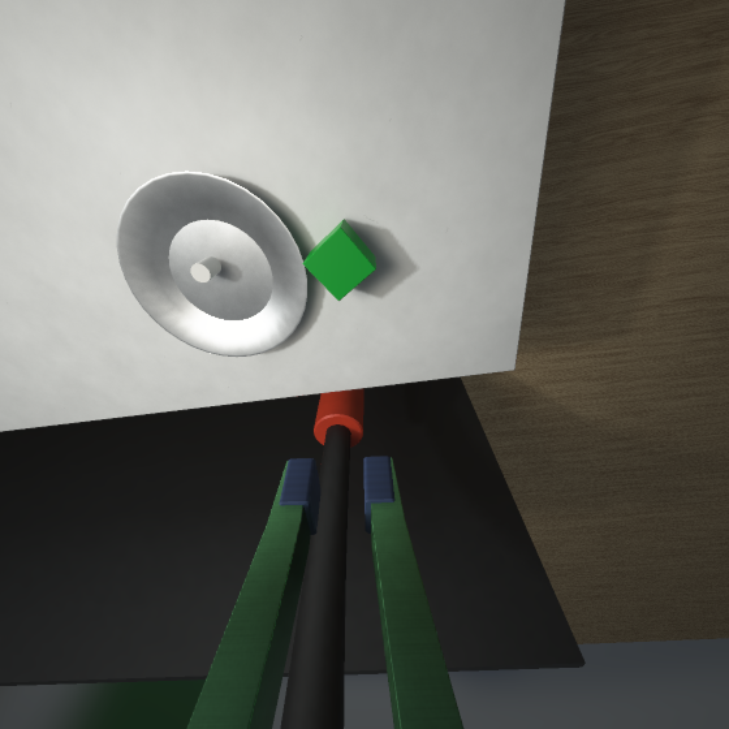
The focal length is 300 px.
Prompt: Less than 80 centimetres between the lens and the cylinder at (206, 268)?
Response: yes

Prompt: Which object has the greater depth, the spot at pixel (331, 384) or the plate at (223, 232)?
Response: spot at pixel (331, 384)

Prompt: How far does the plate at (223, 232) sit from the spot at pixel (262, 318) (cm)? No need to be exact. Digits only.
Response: 12

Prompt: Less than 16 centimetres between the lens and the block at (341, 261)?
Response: no

